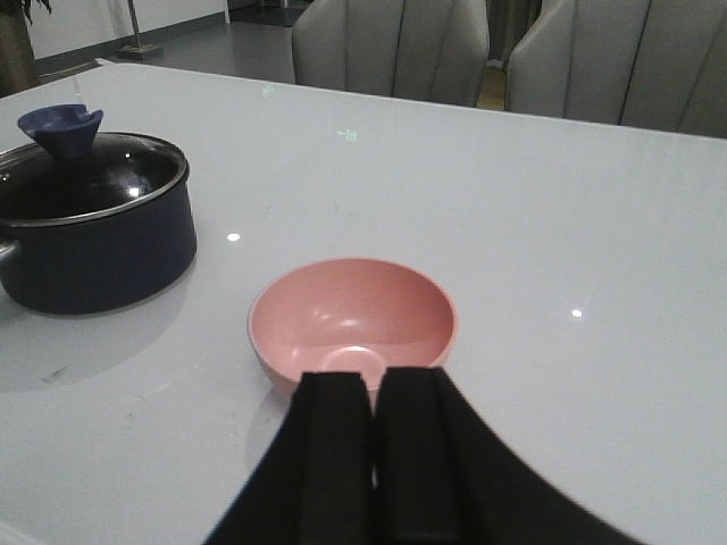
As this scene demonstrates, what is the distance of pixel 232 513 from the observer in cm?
7.4

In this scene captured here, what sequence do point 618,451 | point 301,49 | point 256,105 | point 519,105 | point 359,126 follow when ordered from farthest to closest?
point 301,49
point 519,105
point 256,105
point 359,126
point 618,451

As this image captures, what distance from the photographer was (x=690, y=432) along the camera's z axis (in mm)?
360

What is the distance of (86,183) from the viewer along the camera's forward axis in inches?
17.80

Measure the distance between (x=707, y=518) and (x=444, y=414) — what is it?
300 mm

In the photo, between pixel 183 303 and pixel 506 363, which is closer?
pixel 506 363

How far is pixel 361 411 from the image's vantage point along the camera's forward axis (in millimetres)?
98

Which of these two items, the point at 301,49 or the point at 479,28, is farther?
the point at 301,49

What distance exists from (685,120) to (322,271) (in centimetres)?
101.6

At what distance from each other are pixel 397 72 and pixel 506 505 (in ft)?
4.640

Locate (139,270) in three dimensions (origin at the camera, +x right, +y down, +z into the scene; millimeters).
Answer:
(-175, 9, 447)

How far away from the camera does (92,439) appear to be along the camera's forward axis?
1.151 feet

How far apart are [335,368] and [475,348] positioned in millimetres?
109

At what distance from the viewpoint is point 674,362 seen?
41.3 centimetres

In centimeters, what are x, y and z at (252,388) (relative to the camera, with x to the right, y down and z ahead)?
(-7.4, 8.9, 38.7)

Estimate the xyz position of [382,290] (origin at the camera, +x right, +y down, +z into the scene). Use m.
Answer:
(0.017, 0.023, 0.420)

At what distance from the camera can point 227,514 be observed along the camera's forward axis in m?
0.074

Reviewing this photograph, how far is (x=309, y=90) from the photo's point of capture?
38.32 inches

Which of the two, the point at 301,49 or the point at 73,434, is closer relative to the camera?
the point at 73,434

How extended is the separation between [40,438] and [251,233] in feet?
0.878

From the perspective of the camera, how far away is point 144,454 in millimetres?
341

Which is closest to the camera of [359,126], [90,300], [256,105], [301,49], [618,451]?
[618,451]

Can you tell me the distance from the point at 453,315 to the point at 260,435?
145 mm
